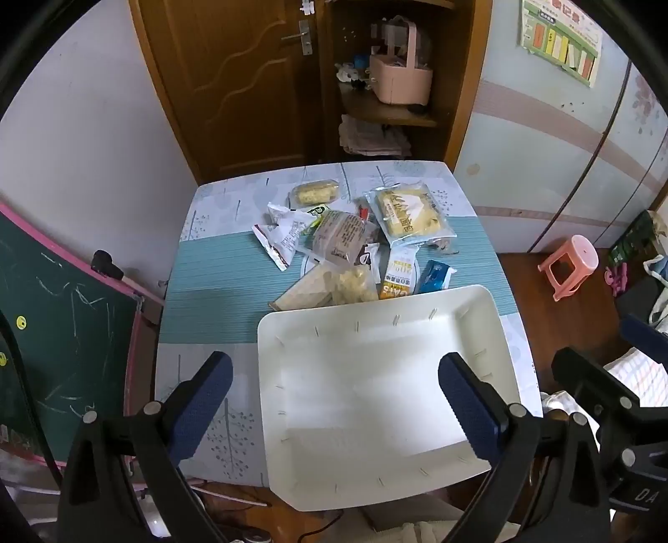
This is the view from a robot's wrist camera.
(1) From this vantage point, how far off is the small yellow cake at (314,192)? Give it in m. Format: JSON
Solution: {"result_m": 0.490}
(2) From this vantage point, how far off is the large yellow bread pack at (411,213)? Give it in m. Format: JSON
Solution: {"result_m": 0.419}
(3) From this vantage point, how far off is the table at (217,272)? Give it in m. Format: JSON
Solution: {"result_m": 0.451}
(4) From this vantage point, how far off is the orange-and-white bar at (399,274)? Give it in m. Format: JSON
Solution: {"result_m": 0.404}
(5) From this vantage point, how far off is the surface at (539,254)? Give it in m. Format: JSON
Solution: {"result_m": 1.233}
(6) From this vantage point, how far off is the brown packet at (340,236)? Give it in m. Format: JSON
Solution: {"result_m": 0.418}
